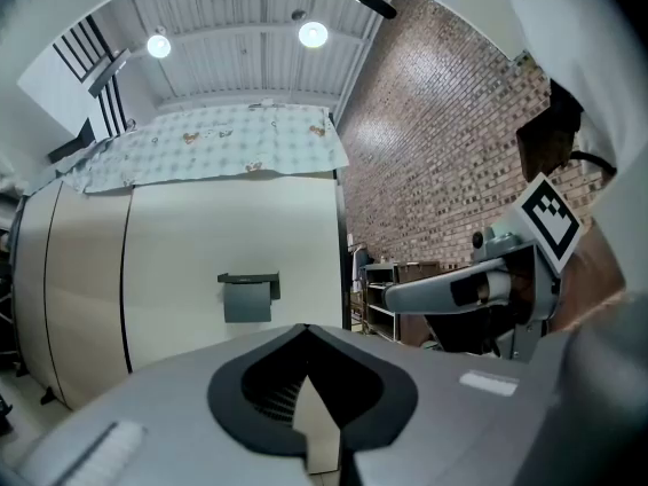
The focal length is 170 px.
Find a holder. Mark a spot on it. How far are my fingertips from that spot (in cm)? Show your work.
Where the fingertips would meet: at (315, 319), depth ≈ 11.0 cm
Holder: at (246, 296), depth ≈ 45.0 cm
Ahead = object depth - fingertip depth = 45.0 - 11.0 = 34.0 cm
Right of the fingertips ≈ -16.6 cm
Down from the fingertips ≈ 10.2 cm
Straight-line distance = √(ahead² + right² + down²) = √(34.0² + (-16.6)² + 10.2²) = 39.2 cm
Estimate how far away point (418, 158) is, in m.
1.920
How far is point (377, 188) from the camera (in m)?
2.931
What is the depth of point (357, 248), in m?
3.559
